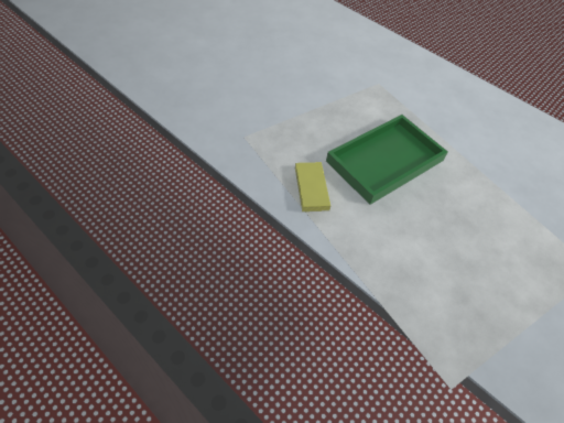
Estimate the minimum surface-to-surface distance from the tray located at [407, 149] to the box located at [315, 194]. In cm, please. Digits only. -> 1.7
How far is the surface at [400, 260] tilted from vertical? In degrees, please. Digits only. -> 90
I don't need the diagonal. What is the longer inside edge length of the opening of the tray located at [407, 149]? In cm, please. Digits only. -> 17.1
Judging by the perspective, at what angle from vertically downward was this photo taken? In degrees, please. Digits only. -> 37
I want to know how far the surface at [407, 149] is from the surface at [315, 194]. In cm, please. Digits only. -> 21.4
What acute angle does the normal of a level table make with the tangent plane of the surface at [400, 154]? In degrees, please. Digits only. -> 90
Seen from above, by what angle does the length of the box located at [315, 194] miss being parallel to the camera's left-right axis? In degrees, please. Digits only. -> 84
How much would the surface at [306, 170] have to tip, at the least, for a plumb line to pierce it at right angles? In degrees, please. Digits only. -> 0
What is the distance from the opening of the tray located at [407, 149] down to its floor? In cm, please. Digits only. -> 1.7
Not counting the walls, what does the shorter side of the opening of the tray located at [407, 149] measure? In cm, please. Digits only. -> 10.3
